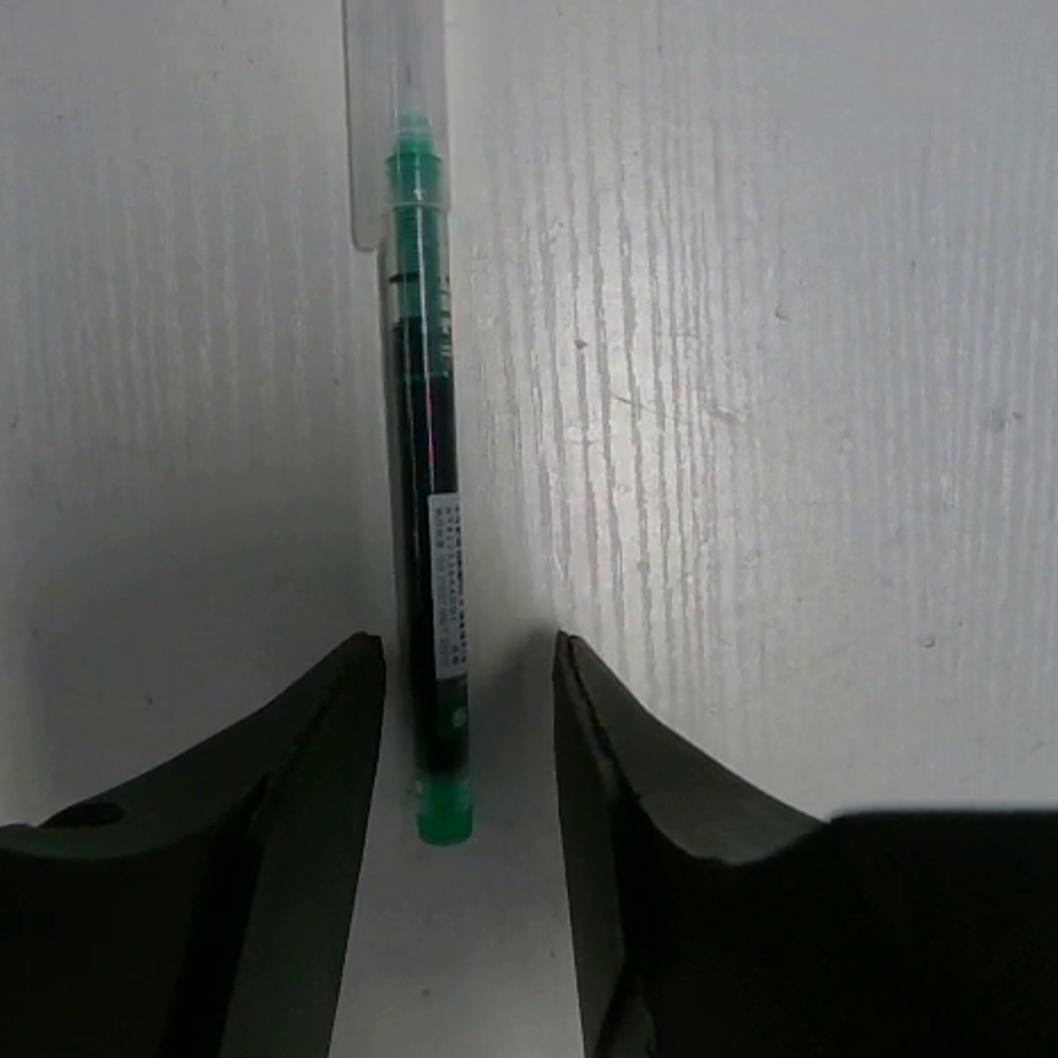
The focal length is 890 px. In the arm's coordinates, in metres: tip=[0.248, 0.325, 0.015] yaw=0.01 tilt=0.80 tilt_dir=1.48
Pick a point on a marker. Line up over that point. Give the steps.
Marker: at (405, 160)
Going straight down, the gripper lands at: (467, 657)
Gap right in the image ≈ -0.010 m
Gap up in the image ≈ 0.079 m
Image right, in the arm's axes = (cos(yaw), sin(yaw)) = (cos(0.01), sin(0.01)) = (1.000, 0.010)
Image up, in the arm's axes = (-sin(yaw), cos(yaw)) = (-0.010, 1.000)
Move = gap right · image right + gap up · image up = -0.010 · (1.000, 0.010) + 0.079 · (-0.010, 1.000) = (-0.011, 0.079) m
New position = tip + move = (0.248, 0.325) + (-0.011, 0.079) = (0.237, 0.404) m
Length of the move = √((-0.011)² + 0.079²) = 0.080 m
Lined up already (within 0.02 m)? 0.080 ≥ 0.02, so no
